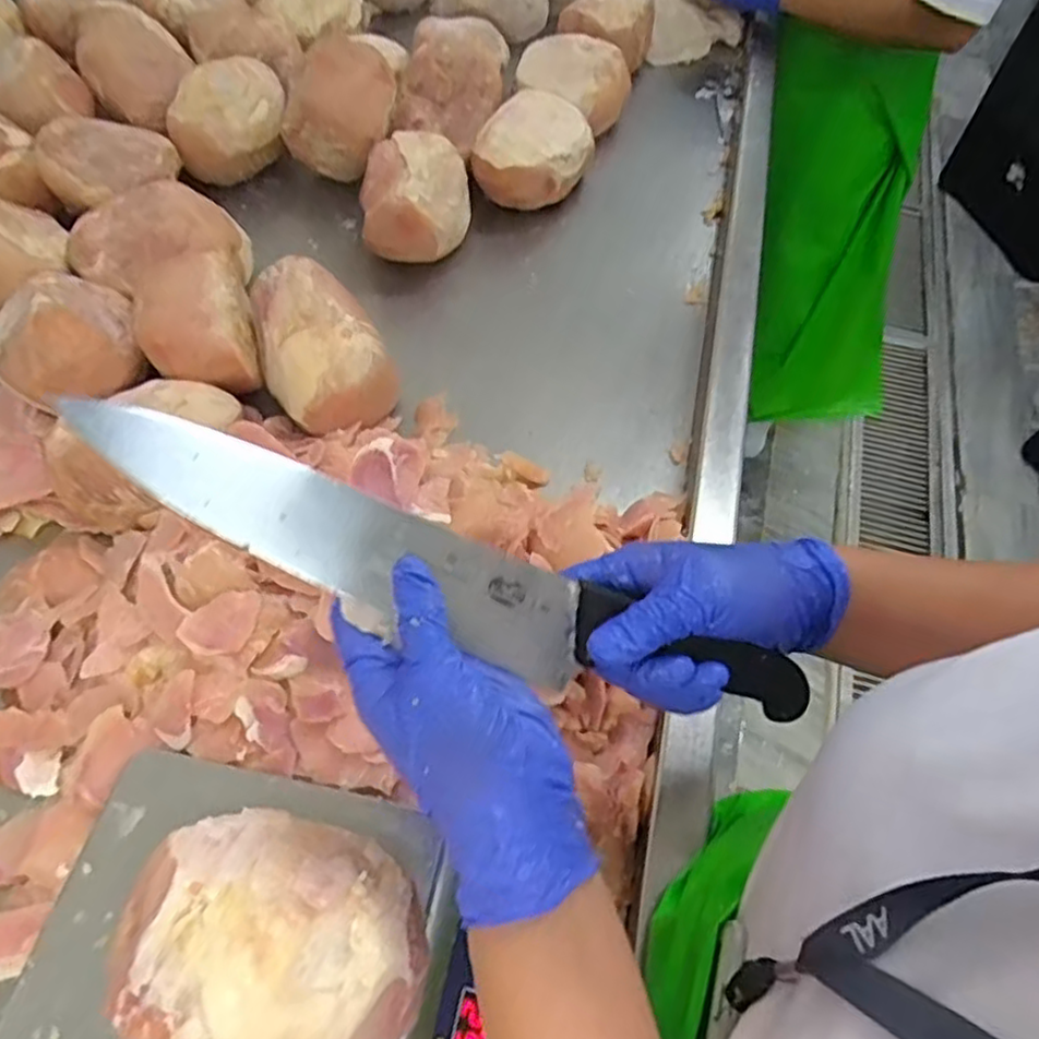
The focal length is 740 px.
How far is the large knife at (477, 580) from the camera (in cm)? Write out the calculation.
Opposite edges: (56, 409), (809, 708)
Physical size across the line of sight ≈ 37.7 cm
Apparent size = √((809 - 56)² + (708 - 409)²) = 810 px
Depth = focal length · physical size / apparent size = 740 · 37.7 / 810 = 34.4 cm
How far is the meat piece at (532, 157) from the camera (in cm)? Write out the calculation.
Opposite edges: (471, 150), (594, 150)
Physical size across the line of sight ≈ 14.1 cm
Apparent size = 594 - 471 = 123 px
Depth = focal length · physical size / apparent size = 740 · 14.1 / 123 = 84.8 cm
